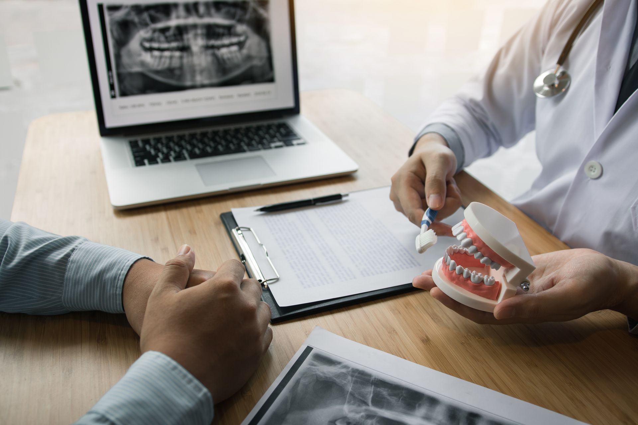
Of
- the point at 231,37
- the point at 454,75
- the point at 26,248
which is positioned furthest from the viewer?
the point at 454,75

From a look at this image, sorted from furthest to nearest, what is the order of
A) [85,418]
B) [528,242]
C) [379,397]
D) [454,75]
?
[454,75] > [528,242] > [379,397] > [85,418]

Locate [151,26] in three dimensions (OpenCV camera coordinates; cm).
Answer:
(-40, -45, 110)

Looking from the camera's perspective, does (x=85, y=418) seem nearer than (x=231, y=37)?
Yes

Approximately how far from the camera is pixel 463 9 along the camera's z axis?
97.9 inches

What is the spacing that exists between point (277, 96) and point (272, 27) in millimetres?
175

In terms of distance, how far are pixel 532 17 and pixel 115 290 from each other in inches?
40.8

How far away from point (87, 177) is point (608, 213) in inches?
41.4

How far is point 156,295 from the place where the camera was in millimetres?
577

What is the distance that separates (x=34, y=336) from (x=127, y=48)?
0.73 metres

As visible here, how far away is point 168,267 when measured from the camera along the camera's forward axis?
608 mm

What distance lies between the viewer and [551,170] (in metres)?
1.01

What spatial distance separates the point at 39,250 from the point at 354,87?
1.66 metres

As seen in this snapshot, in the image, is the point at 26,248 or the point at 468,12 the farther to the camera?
the point at 468,12

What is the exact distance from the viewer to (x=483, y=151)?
3.75 feet

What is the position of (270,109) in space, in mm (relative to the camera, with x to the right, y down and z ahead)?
(-132, -281, 1248)

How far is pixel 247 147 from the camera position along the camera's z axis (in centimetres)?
112

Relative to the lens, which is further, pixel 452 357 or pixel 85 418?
pixel 452 357

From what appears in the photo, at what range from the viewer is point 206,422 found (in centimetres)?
50

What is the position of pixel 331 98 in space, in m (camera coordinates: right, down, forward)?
(0.04, -0.37, 1.49)

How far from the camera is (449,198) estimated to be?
0.85 meters

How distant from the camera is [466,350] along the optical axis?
62 cm

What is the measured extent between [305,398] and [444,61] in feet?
7.42
